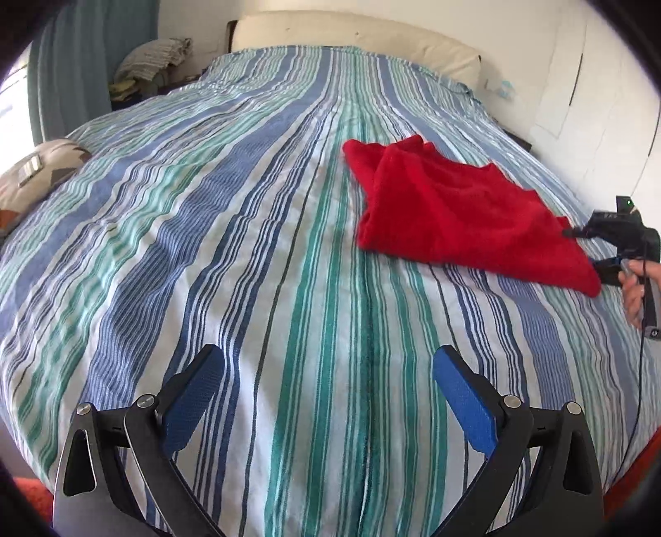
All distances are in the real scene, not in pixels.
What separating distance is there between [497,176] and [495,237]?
0.22 m

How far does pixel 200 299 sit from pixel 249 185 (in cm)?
15.0

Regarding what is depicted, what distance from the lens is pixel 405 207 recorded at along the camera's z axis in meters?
0.22

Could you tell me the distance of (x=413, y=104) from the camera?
872 millimetres

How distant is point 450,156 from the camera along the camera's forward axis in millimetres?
399

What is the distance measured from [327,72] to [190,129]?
987 mm

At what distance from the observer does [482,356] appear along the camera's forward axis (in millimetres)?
145

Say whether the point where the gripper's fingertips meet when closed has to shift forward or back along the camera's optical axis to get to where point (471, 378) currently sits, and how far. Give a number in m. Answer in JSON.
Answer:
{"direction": "back", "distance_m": 0.056}

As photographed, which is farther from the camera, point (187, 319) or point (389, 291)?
point (389, 291)

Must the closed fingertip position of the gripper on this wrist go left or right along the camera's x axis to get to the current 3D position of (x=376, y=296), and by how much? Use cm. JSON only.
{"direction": "right", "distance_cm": 3.5}

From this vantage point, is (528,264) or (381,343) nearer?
(381,343)

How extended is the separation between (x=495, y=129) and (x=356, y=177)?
43.10 inches

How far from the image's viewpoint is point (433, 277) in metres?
0.20

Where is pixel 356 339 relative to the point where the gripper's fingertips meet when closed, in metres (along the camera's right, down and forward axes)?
(0.018, 0.006, 0.020)

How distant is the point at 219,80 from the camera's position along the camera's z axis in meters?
1.02

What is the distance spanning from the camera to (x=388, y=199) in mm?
220

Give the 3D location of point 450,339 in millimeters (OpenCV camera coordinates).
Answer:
(84, 46, 155)

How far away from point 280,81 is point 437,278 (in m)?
1.18

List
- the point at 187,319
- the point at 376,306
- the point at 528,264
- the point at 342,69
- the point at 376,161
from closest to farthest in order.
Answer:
the point at 187,319 < the point at 376,306 < the point at 528,264 < the point at 376,161 < the point at 342,69

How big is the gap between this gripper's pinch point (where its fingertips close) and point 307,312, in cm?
3.4

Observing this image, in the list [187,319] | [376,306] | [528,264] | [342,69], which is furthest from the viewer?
[342,69]

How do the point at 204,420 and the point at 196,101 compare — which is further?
the point at 196,101

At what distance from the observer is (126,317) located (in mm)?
136

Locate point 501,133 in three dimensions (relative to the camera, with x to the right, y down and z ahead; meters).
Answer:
(0.786, -0.629, 0.814)

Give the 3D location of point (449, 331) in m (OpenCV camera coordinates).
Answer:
(0.085, 0.041, 0.160)

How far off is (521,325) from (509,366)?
45 mm

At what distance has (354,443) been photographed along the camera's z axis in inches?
4.35
